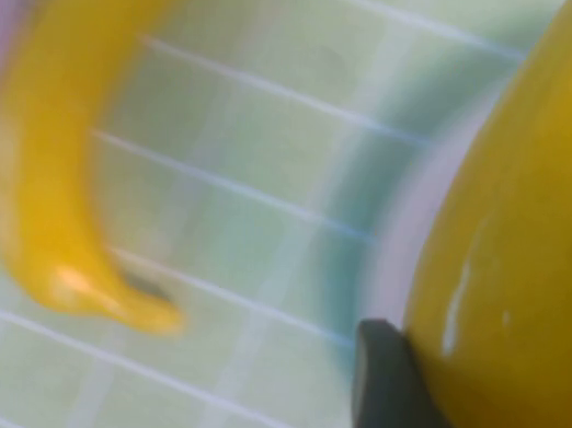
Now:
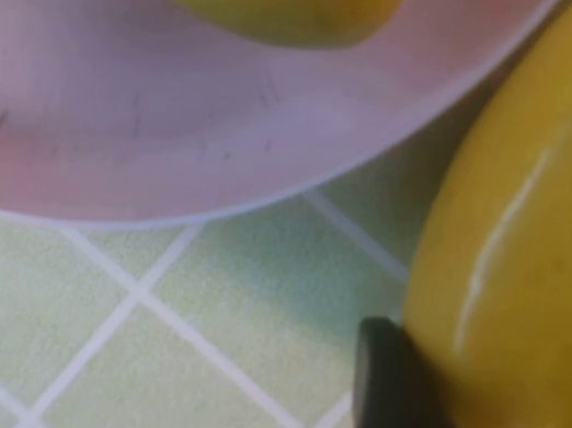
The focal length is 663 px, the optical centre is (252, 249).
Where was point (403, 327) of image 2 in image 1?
on the gripper
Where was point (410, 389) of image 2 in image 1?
on the gripper
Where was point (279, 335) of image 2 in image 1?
[5, 299]
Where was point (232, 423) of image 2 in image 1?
out of view
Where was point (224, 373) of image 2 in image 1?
out of view
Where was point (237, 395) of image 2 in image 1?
out of view
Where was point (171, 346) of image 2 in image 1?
out of view
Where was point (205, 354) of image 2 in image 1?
out of view
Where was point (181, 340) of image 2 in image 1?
out of view
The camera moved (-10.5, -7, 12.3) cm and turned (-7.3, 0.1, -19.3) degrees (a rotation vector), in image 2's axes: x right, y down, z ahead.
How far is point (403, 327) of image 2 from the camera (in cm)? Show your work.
Match in image 1: it moves with the camera, so can't triangulate
Depth ≈ 11.2 cm
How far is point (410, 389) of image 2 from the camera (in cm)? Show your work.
Match in image 1: it moves with the camera, so can't triangulate
Depth ≈ 9.1 cm
